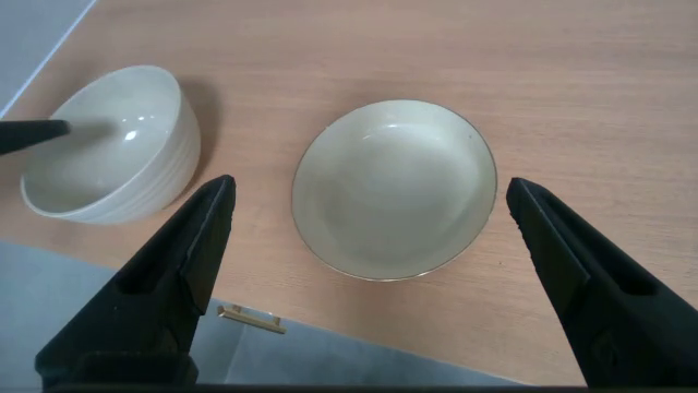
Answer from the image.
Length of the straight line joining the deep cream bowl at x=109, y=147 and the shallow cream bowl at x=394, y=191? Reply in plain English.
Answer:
approx 27.7 cm
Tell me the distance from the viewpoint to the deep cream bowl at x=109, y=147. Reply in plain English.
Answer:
Estimated at 34.3 cm.
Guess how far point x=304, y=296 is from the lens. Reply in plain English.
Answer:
Approximately 25.3 cm.
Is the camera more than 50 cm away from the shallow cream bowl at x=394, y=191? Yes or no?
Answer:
No
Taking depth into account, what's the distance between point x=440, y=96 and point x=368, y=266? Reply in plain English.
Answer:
17.5 cm
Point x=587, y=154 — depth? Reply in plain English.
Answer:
It's roughly 26.1 cm from the lens.
